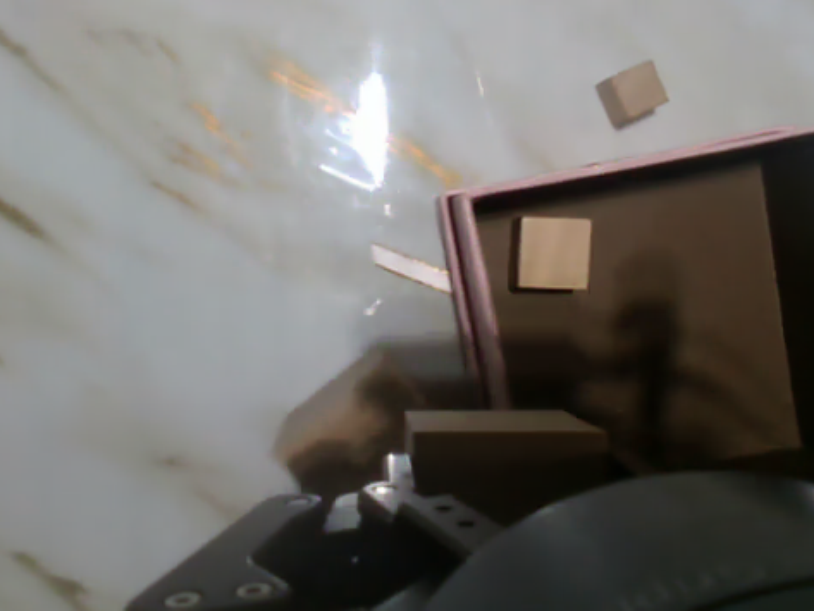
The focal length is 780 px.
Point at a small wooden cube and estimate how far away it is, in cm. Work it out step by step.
Location: (632, 92)
Opposite edges: (623, 73), (644, 116)
Size in pixels = sqrt((644 - 623)^2 + (116 - 73)^2) = 48 px
Actual size: about 2.0 cm
Depth = focal length * actual size / size in pixels = 780 * 2.0 / 48 = 32.5 cm
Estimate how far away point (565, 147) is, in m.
0.356
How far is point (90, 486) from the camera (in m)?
0.371
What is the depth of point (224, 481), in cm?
37.2
